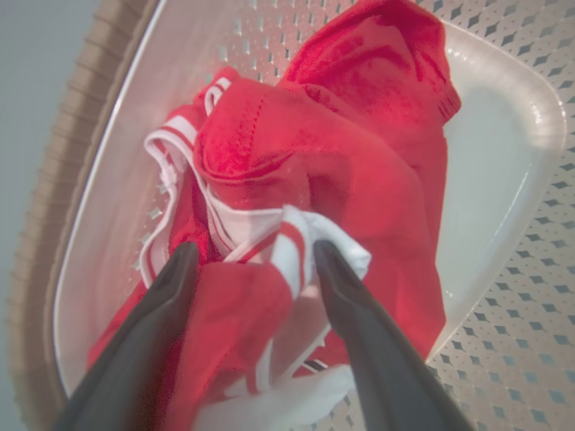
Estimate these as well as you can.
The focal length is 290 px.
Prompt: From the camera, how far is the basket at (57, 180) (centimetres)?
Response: 9.9 centimeters

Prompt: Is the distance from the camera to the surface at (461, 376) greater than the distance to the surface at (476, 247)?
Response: nope

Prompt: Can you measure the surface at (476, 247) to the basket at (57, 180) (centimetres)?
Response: 24.1 centimeters

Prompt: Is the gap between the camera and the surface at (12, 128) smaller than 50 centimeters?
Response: yep

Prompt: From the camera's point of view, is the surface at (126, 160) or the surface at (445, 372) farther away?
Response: the surface at (445, 372)

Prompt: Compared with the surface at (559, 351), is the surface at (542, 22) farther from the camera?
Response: yep

